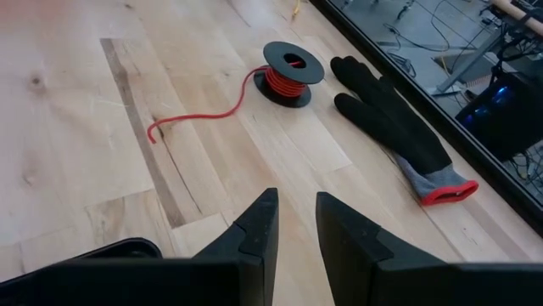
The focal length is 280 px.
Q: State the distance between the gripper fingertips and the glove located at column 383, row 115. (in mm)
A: 239 millimeters.
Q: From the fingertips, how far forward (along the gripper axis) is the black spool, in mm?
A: 206 millimeters.
